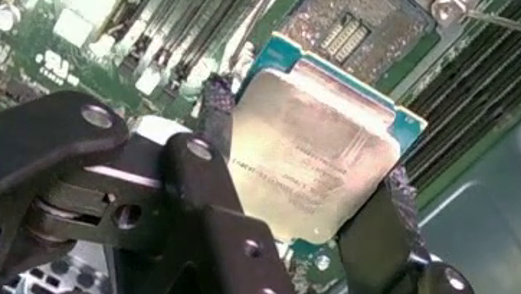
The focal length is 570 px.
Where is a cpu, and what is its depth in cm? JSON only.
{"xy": [321, 134], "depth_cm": 13.9}
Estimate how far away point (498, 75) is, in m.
0.25
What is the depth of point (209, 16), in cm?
23.8
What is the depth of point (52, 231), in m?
0.10
